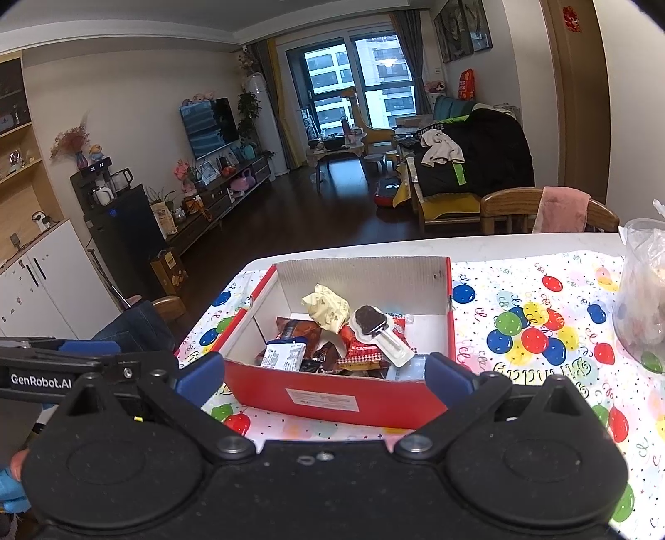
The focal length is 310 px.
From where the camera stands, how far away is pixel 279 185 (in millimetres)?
4237

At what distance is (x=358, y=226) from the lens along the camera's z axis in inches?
99.66

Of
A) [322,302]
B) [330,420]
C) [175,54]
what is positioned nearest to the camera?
[330,420]

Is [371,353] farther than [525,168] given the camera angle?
No

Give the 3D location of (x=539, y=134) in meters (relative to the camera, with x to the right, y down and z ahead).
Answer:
(1.459, -1.019, 1.571)

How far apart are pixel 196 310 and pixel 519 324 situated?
200.3 centimetres

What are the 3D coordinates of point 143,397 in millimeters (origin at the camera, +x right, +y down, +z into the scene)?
(-52, 33, 72)

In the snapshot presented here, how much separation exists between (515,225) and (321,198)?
2698 millimetres

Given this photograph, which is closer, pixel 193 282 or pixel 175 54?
pixel 193 282

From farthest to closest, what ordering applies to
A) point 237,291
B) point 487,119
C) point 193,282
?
point 193,282
point 487,119
point 237,291

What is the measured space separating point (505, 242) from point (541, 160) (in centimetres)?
175.8

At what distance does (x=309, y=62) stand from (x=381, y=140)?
181.3 cm

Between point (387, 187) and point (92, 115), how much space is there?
112.18 inches

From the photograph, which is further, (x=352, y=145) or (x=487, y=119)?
(x=352, y=145)

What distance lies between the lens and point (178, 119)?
2.865 metres

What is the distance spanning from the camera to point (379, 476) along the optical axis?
48 millimetres

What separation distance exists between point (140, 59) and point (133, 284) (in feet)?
7.832

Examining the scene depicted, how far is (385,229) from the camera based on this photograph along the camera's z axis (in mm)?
2377

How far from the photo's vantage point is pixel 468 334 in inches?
16.61

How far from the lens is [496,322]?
0.424 meters

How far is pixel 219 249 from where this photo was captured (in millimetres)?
2811

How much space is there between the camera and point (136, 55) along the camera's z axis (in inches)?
81.84

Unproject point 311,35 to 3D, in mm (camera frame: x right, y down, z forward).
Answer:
(-242, -3878, 3696)
